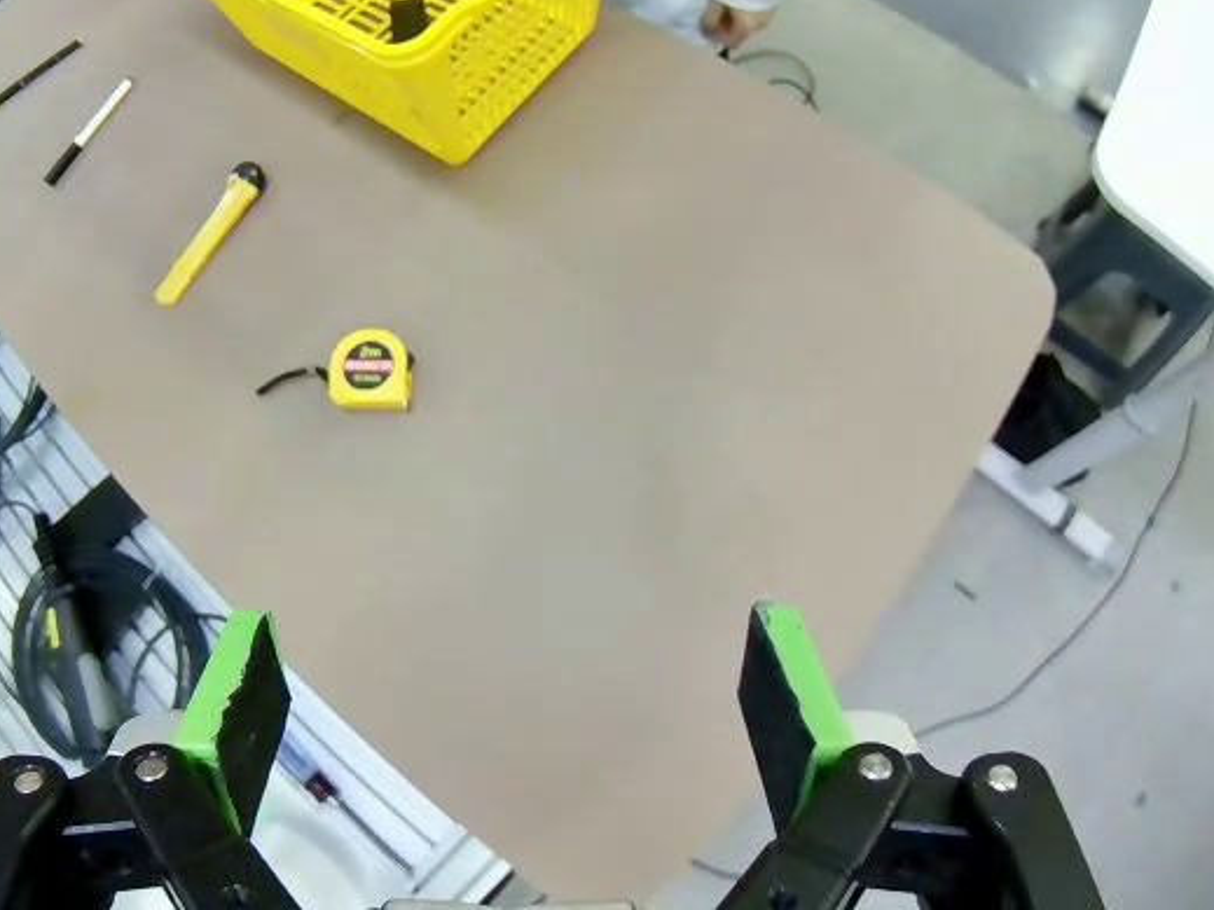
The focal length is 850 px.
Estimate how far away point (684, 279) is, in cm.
62.1
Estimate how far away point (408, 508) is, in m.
0.593
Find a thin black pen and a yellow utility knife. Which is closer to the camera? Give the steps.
Thin black pen: pixel (33, 73), depth ~ 82.9 cm
Yellow utility knife: pixel (214, 235), depth ~ 68.9 cm
Comparison: 68.9 < 82.9
Closer: yellow utility knife
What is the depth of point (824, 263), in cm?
60.9
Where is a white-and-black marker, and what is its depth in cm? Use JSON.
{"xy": [87, 132], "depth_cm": 76.9}
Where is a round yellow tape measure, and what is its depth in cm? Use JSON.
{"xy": [370, 370], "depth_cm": 61.0}
